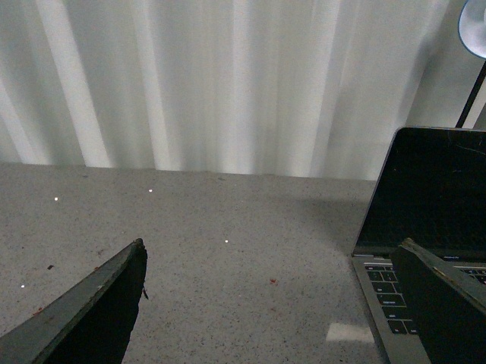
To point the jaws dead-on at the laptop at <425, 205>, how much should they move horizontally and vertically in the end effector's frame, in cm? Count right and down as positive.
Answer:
+22.0, +14.0
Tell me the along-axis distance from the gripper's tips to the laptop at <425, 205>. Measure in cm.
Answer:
23.5
